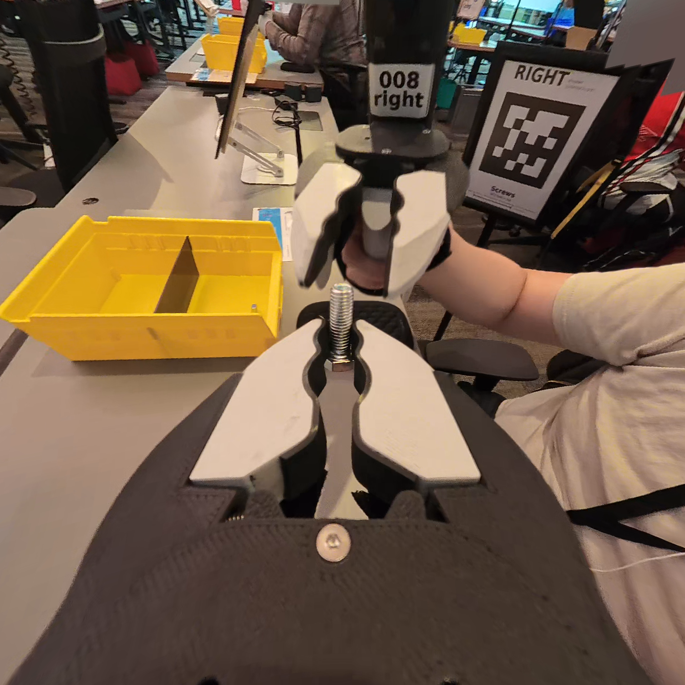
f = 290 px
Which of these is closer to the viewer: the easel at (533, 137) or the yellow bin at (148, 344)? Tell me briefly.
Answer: The yellow bin is closer.
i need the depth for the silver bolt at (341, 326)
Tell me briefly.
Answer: It's 4.8in away.
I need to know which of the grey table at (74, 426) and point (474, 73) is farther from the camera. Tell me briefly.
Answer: The more distant is point (474, 73).
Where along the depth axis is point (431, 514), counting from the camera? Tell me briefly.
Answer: Looks like 2.4in.
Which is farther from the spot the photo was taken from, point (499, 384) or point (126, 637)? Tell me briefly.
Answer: It would be point (499, 384).
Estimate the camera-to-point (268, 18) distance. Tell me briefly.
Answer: I'd estimate 62.5in.
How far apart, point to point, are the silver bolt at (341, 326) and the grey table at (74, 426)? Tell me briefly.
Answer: I'd say 15.9in.
